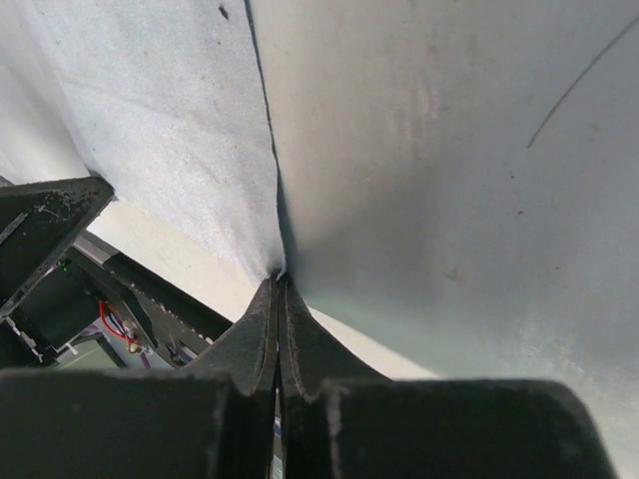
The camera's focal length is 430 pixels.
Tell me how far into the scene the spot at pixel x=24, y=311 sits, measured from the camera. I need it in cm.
35.0 centimetres.

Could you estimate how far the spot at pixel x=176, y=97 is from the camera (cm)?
12.1 centimetres.

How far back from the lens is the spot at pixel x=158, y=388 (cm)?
3.2 centimetres.

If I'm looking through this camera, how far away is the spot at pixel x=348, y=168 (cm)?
9.4 centimetres.

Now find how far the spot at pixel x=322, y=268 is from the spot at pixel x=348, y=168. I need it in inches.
1.6 inches.

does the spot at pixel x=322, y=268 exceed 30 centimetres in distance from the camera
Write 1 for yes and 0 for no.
0

